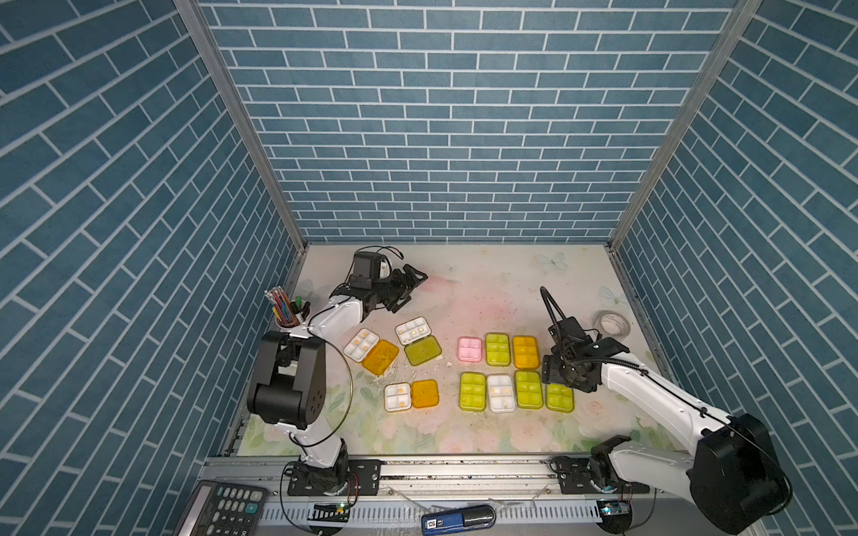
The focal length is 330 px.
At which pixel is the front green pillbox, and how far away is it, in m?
(473, 384), 0.882 m
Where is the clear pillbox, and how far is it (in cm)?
(500, 387), 88.0 cm
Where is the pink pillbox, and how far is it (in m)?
(468, 349), 0.949 m
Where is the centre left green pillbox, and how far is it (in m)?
(420, 345), 0.972 m
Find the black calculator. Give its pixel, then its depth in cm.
(211, 500), 70.2 cm
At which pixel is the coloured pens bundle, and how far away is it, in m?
(288, 312), 0.895 m
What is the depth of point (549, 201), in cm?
112.5
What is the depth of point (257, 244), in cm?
99.7
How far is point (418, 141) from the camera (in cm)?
95.8
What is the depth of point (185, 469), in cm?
72.4
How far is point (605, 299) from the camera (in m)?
1.089
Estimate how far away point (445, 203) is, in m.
1.139
